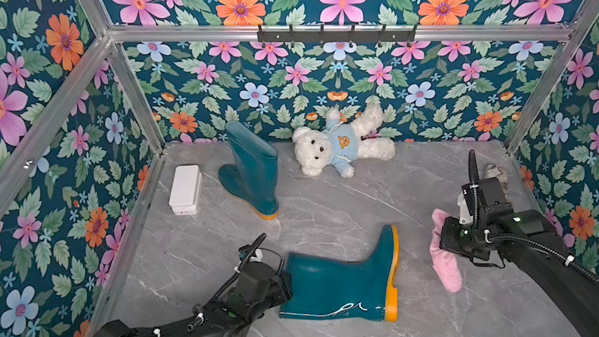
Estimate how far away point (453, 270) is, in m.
0.798
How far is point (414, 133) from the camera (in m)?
1.241
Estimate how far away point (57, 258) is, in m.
0.812
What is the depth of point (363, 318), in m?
0.851
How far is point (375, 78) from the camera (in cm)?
108.1
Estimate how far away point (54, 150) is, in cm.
81.3
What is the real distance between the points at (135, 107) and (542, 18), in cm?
114.5
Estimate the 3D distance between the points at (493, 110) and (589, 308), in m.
0.830
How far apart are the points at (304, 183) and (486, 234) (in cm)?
62.7
